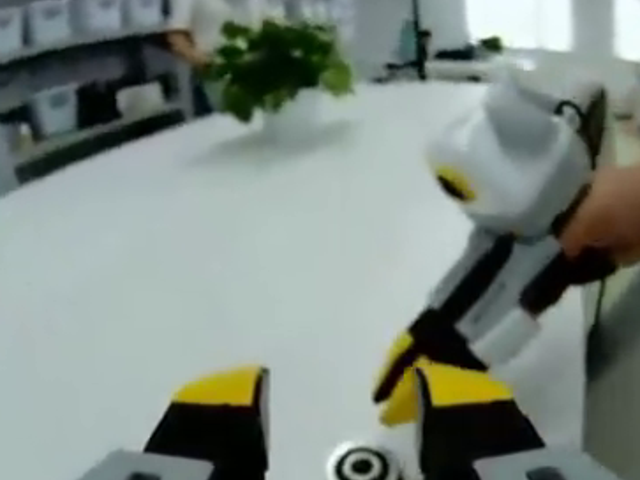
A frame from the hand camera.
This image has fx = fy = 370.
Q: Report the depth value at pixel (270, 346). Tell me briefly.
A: Looking through the camera, pixel (270, 346) is about 12.0 inches away.
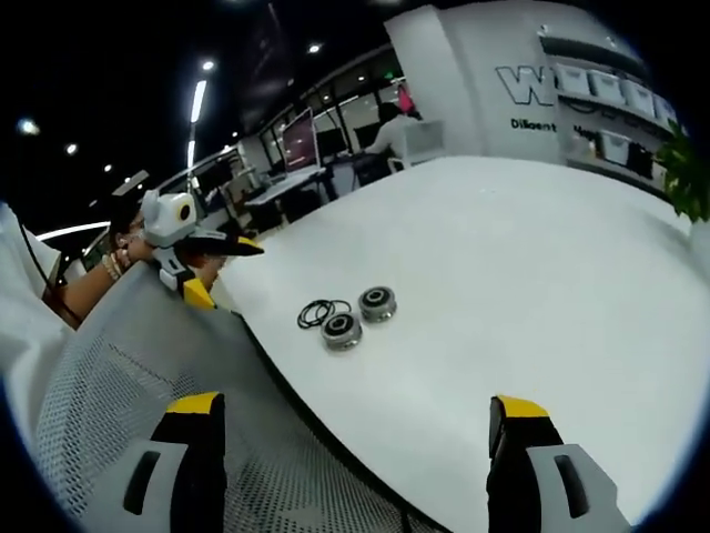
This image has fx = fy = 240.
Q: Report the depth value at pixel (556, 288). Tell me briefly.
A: Looking through the camera, pixel (556, 288) is about 8.1 inches away.
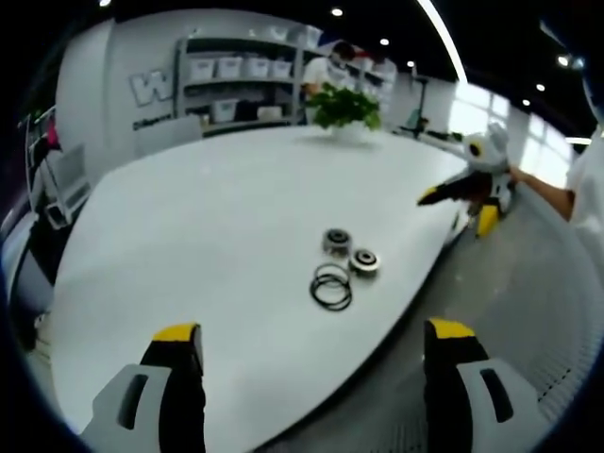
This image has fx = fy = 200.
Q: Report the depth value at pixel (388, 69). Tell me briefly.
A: Looking through the camera, pixel (388, 69) is about 113.3 inches away.
